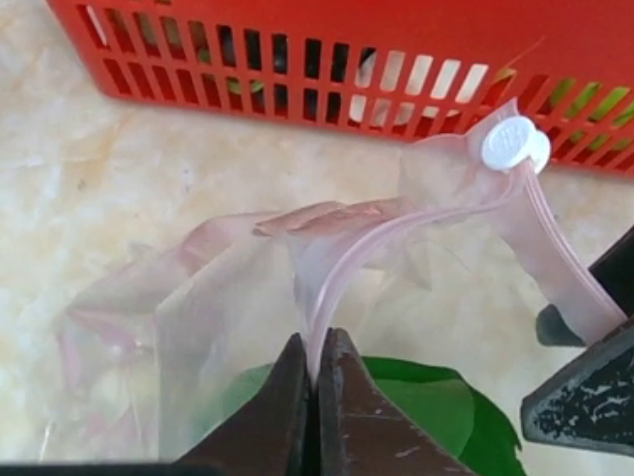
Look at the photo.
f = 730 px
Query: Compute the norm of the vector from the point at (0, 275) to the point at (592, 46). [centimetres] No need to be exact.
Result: 35
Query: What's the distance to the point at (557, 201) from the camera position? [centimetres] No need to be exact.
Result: 48
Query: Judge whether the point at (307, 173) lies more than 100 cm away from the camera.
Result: no
